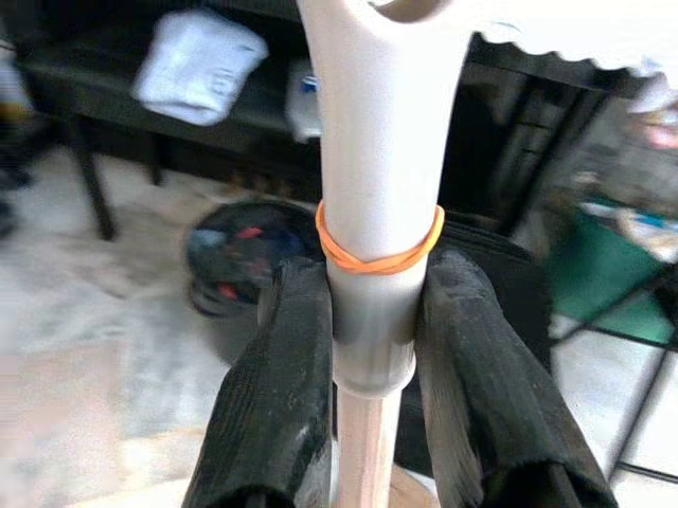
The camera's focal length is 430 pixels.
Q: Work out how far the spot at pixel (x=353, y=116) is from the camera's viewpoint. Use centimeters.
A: Around 6cm.
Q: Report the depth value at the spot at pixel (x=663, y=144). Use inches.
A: About 39in.
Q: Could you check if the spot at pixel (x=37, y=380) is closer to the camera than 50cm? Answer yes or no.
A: No.
